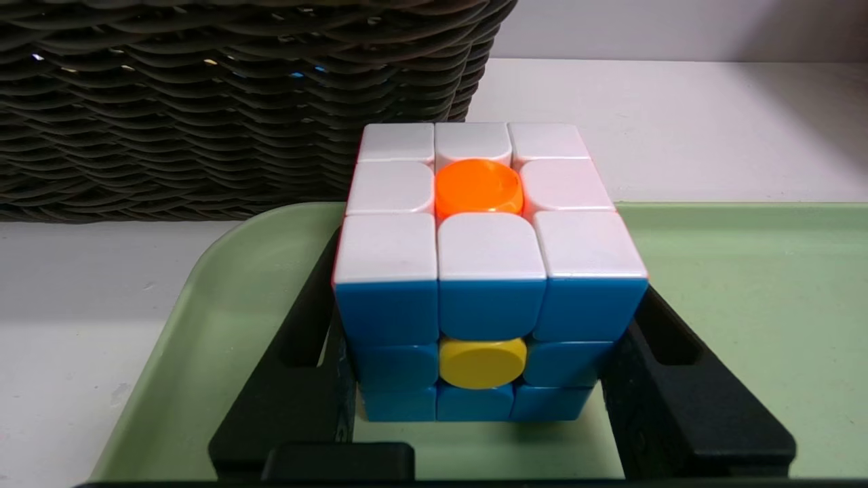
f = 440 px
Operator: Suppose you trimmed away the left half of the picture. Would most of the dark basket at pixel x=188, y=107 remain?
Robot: No
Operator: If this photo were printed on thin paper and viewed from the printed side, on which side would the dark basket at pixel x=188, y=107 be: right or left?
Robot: Left
